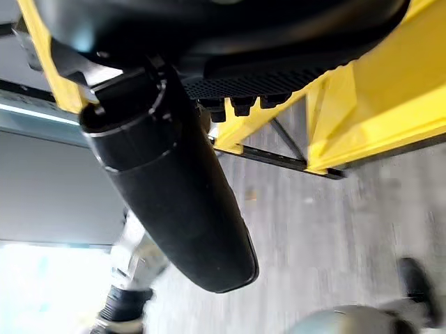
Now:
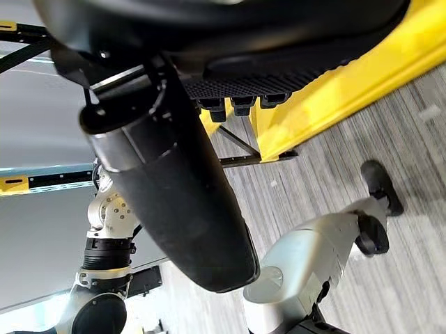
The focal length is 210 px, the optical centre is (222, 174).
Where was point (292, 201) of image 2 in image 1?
[325, 222]
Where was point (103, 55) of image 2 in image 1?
on the gripper
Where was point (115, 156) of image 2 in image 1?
on the gripper
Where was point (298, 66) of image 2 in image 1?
on the gripper
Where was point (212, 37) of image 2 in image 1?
on the gripper
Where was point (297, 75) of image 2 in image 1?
on the gripper
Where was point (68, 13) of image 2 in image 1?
on the gripper
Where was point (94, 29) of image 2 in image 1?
on the gripper
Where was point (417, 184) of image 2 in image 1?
out of view
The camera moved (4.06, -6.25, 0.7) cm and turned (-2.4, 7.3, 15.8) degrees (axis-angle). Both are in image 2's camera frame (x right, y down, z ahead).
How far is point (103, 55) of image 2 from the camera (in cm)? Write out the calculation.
Same point in image 1: it moves with the camera, so can't triangulate
Depth ≈ 5.0 cm
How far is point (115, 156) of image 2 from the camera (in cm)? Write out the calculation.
Same point in image 1: it moves with the camera, so can't triangulate
Depth ≈ 5.3 cm
